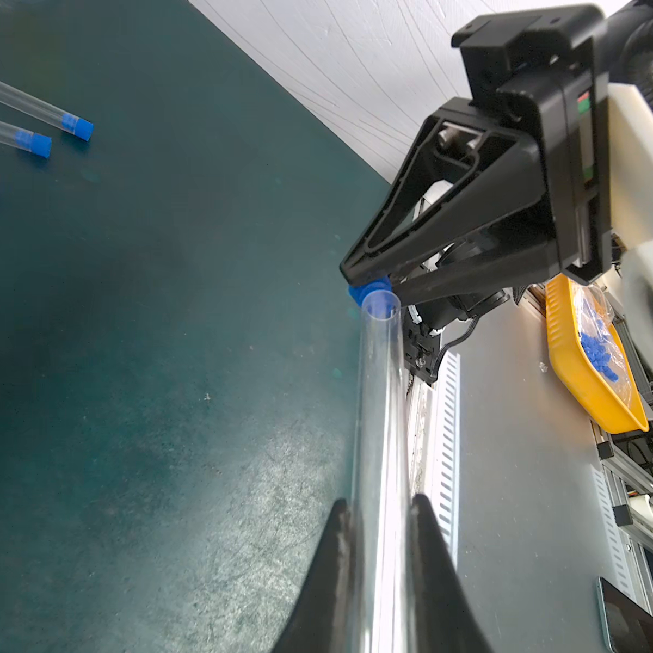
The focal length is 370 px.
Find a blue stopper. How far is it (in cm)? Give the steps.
Location: (381, 284)
Opposite edges: (351, 297), (391, 286)
Apparent size = √((391 − 351)² + (297 − 286)²) = 41 px
Physical size ≈ 1.7 cm
Depth = focal length × physical size ÷ apparent size = 370 × 1.7 ÷ 41 = 15.3 cm
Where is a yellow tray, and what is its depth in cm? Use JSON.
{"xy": [617, 418], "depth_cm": 70.4}
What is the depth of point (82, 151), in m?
0.33
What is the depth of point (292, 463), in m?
0.32
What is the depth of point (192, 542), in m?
0.25
